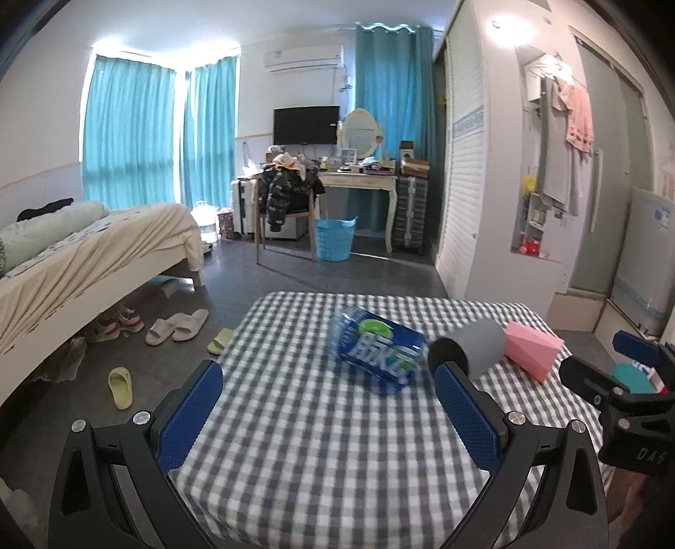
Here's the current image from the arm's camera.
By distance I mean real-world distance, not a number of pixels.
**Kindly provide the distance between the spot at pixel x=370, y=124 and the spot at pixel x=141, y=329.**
2.59 m

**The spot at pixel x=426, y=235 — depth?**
2.35 m

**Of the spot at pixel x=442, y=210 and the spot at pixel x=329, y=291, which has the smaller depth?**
the spot at pixel x=329, y=291

